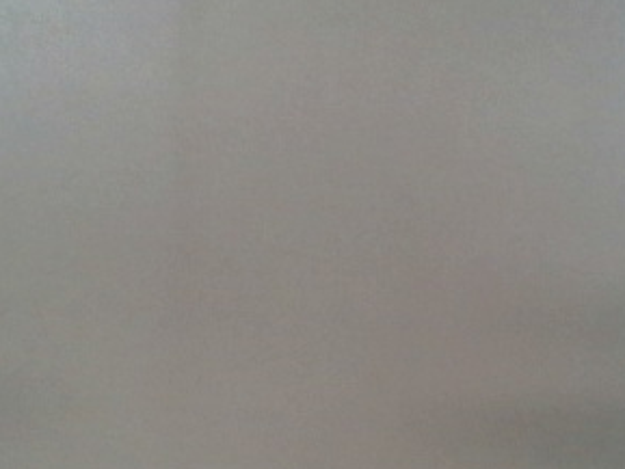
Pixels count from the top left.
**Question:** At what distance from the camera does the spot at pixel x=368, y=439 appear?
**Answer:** 23 inches

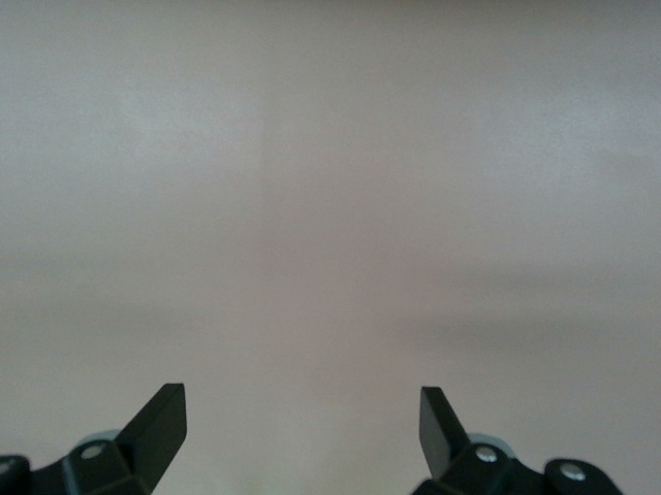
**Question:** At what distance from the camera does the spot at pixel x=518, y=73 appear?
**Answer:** 21 inches

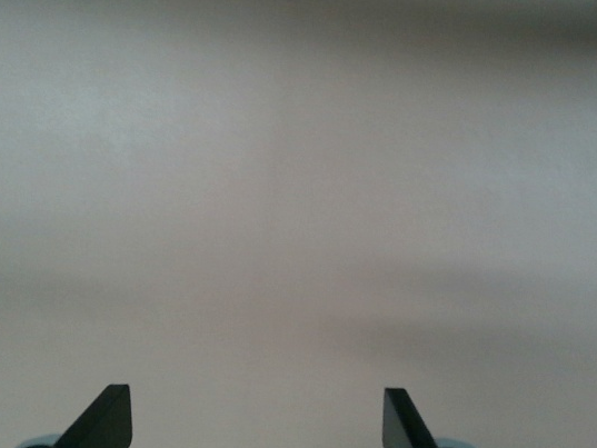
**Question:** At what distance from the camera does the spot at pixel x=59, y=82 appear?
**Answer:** 21 inches

